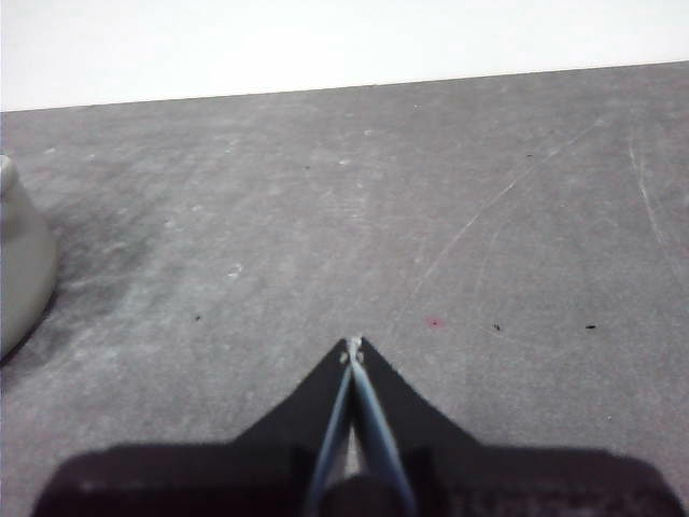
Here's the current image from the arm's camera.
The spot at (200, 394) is 0 millimeters above the work surface.
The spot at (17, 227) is 77 millimeters above the work surface.
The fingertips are 113 millimeters off the work surface.
